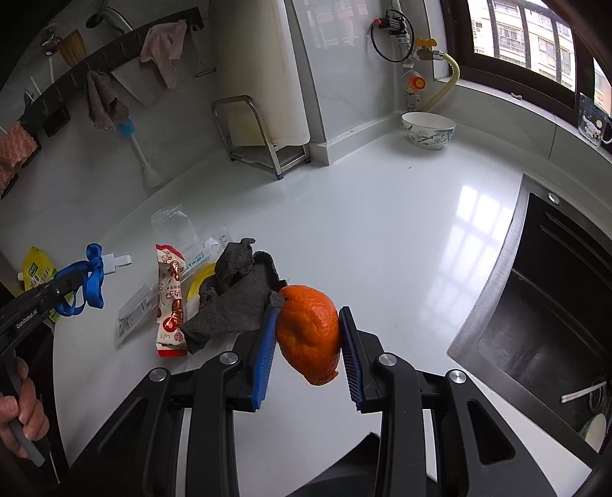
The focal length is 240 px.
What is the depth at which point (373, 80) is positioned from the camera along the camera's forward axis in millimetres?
379

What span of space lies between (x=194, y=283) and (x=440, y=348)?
0.917 ft

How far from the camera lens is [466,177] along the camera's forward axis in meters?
0.327

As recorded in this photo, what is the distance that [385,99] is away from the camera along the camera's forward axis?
0.432 meters

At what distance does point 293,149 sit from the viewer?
42.2cm

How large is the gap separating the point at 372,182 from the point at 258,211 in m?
0.191

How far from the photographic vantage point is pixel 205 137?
47.0cm

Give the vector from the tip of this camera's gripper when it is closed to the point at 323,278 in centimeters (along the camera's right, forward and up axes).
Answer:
(1.7, 12.9, 1.7)

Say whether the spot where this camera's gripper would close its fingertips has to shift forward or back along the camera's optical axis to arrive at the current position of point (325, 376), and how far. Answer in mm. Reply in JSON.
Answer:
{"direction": "back", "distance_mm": 21}

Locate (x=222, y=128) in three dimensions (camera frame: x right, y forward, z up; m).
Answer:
(-0.201, 0.470, 0.315)

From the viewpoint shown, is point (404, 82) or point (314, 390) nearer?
point (314, 390)

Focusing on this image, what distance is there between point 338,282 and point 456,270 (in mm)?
136

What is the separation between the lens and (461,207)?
0.934 feet

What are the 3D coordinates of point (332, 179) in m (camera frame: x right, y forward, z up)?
(0.042, 0.382, 0.138)

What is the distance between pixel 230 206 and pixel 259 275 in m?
0.218

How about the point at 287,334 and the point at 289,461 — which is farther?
the point at 289,461

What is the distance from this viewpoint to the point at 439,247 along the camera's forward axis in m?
0.251

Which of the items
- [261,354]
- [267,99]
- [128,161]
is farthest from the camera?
[128,161]

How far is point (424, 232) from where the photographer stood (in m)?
0.270

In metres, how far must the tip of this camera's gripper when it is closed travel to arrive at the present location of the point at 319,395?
0.094

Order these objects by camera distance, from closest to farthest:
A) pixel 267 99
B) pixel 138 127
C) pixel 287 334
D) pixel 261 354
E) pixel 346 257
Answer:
pixel 261 354 → pixel 287 334 → pixel 346 257 → pixel 267 99 → pixel 138 127

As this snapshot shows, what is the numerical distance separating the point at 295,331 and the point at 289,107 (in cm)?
30.9

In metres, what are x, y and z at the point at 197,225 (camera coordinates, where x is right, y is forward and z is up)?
(-0.196, 0.383, 0.063)

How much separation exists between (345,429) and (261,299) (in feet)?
0.459

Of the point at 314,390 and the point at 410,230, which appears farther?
the point at 410,230

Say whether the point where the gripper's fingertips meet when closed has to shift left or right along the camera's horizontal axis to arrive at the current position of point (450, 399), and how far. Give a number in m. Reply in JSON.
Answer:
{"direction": "right", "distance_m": 0.044}

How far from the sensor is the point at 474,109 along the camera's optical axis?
0.349m
